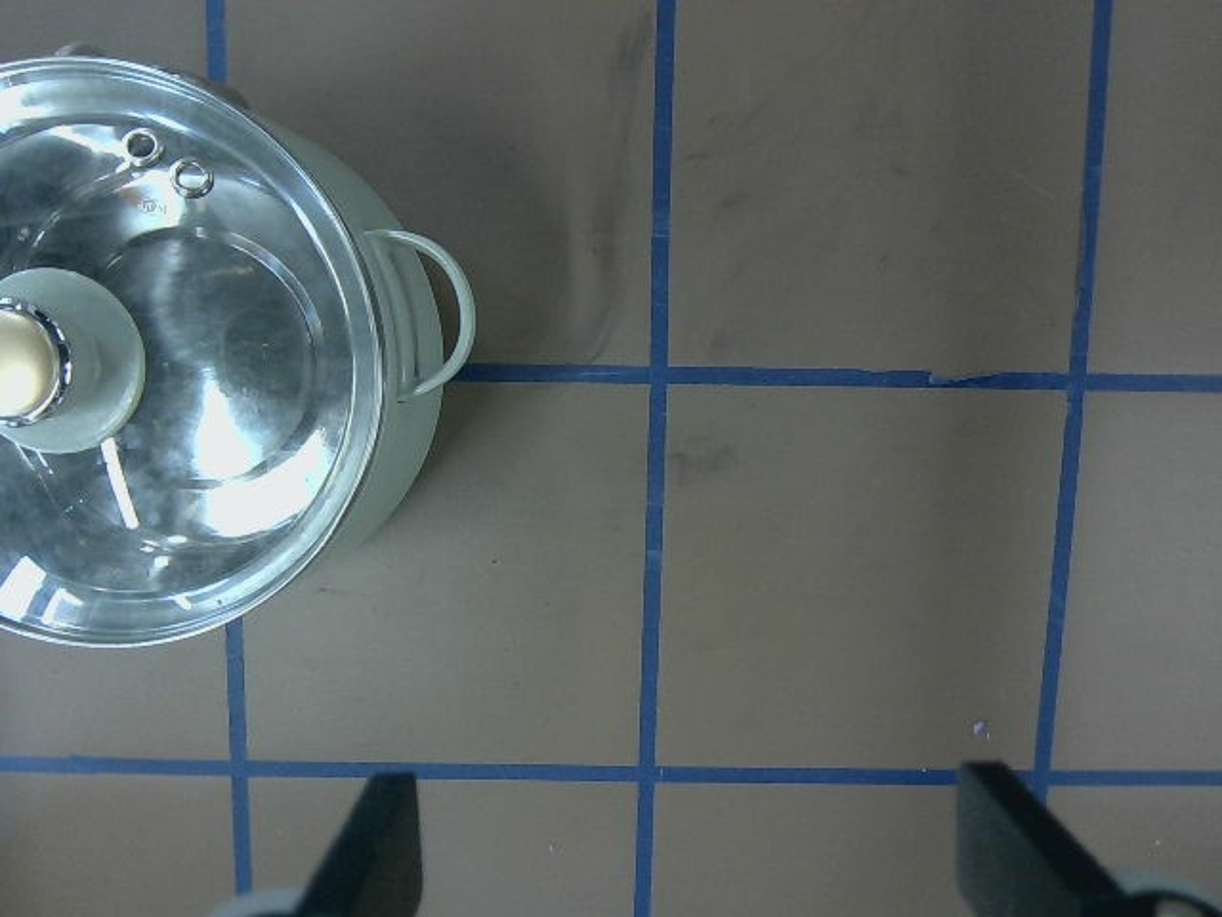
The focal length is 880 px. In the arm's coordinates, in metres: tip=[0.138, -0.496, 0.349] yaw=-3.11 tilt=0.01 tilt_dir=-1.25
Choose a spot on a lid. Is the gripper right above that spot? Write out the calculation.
Lid: pixel (189, 363)
Where the gripper would land: (640, 510)
Gap right in the picture ≈ -0.216 m
Gap up in the picture ≈ 0.085 m
Picture right, in the arm's axes = (cos(yaw), sin(yaw)) = (cos(-3.11), sin(-3.11)) = (-1.000, -0.032)
Picture up, in the arm's axes = (-sin(yaw), cos(yaw)) = (0.032, -1.000)
Move = gap right × picture right + gap up × picture up = -0.216 × (-1.000, -0.032) + 0.085 × (0.032, -1.000) = (0.219, -0.078) m
Target = tip + move = (0.138, -0.496) + (0.219, -0.078) = (0.357, -0.574) m
Distance to move = √(0.219² + (-0.078)²) = 0.232 m
Lined up (within 0.02 m)? 0.232 ≥ 0.02, so no
